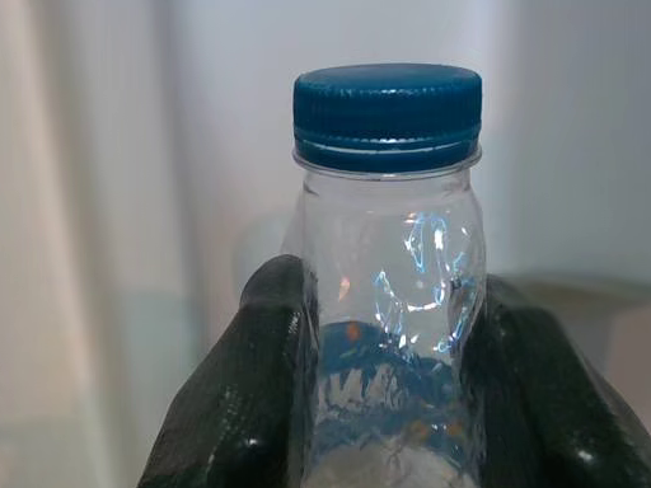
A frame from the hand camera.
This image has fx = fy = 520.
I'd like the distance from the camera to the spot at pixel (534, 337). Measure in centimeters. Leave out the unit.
7.3
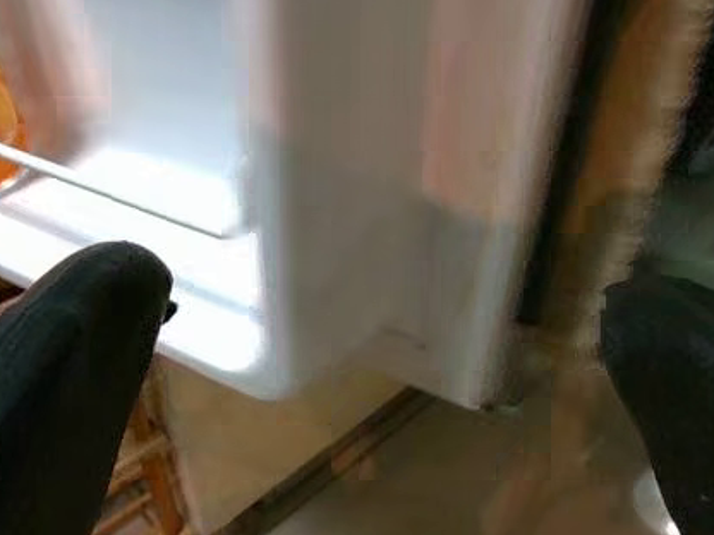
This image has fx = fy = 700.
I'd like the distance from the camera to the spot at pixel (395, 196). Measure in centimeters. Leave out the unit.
21.1
